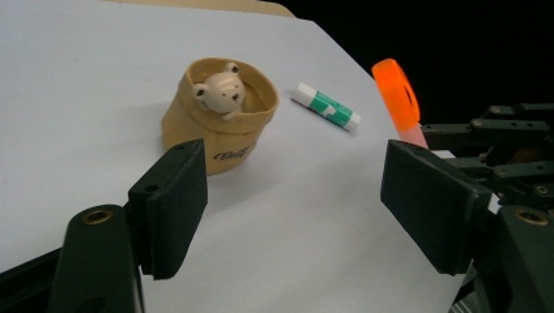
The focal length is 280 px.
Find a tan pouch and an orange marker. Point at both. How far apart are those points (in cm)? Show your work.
Tan pouch: pixel (191, 123), depth ~ 20.8 cm
Orange marker: pixel (390, 76), depth ~ 16.6 cm
Difference across the image ~ 13.1 cm
Depth difference = 20.8 - 16.6 = 4.2 cm
Distance = sqrt(difference across the image**2 + depth difference**2) = sqrt(13.1**2 + 4.2**2) = 13.8 cm
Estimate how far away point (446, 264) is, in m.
0.076
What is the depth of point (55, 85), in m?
0.243
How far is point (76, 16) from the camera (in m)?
0.307
